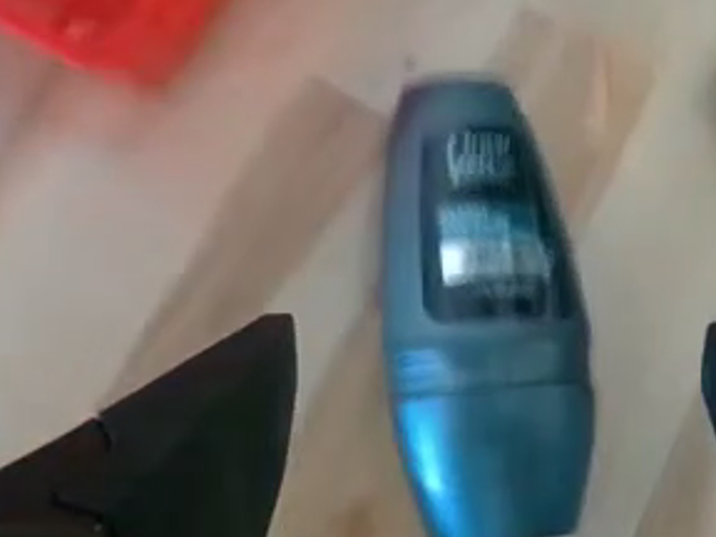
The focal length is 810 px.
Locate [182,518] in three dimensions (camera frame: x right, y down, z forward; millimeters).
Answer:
(-15, 21, 73)

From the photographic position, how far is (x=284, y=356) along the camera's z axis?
0.100 meters

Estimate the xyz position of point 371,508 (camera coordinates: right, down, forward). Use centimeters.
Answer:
(0.4, 5.9, 20.3)

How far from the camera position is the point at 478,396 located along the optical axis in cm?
17.2

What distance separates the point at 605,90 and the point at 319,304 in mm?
99

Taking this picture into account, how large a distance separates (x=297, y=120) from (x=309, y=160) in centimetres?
1.1

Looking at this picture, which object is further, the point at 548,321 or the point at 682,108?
the point at 682,108

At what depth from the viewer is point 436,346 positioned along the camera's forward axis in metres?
0.175

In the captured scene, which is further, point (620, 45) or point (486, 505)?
point (620, 45)

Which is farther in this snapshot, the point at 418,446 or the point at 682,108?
the point at 682,108

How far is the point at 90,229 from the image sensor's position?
0.209m

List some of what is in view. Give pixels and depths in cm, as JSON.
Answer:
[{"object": "grey bottle", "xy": [483, 304], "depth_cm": 17.5}]

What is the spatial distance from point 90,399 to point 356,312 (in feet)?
0.222

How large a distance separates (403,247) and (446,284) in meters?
0.015

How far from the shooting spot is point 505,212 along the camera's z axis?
182mm

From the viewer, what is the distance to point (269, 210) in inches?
8.32

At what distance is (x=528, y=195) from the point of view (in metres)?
0.186

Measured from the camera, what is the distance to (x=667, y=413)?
20.8 cm
